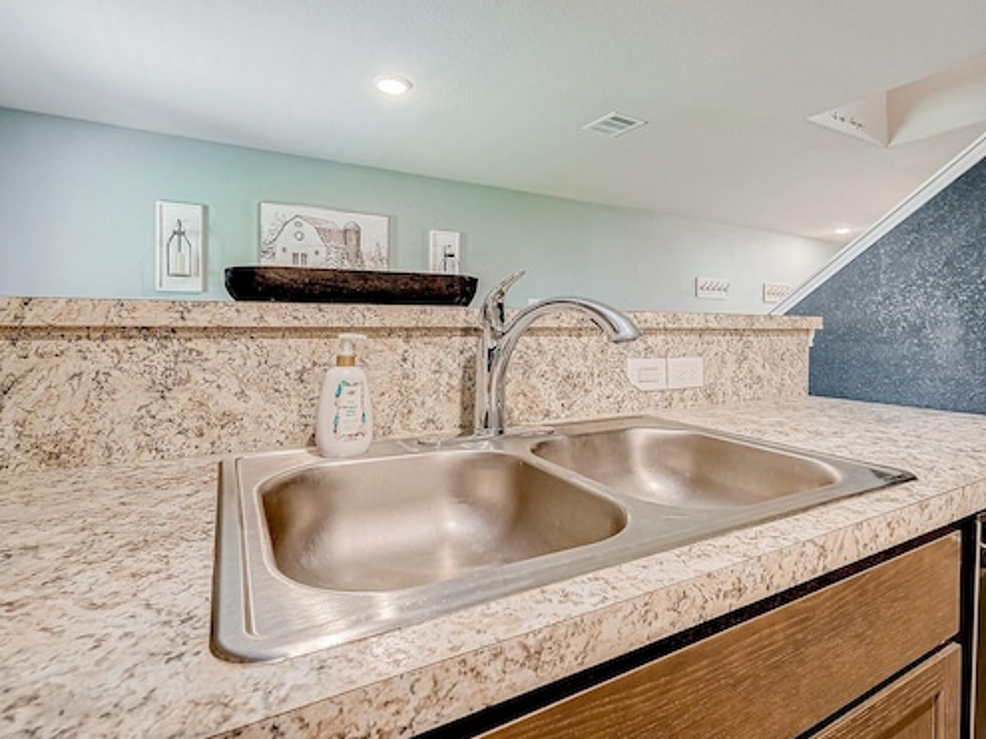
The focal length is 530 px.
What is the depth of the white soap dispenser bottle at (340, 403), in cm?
74.3
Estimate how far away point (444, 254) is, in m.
4.074
